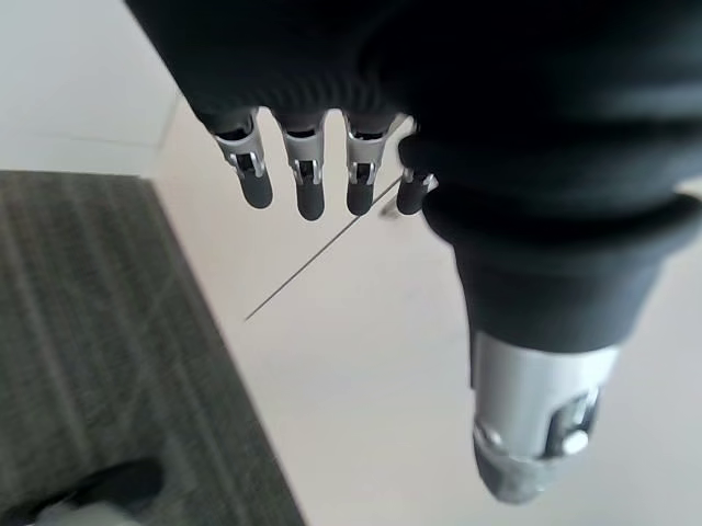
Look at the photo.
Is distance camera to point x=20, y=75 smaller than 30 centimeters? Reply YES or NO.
NO
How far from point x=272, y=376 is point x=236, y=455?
14.7 centimeters
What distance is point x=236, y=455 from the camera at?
Estimated at 59.7 centimeters.
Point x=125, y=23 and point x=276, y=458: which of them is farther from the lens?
I'd go with point x=276, y=458.
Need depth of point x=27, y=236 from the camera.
Around 55.9 centimeters.
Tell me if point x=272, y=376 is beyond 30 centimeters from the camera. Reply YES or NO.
YES
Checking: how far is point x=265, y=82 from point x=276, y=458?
roughly 68.8 centimeters
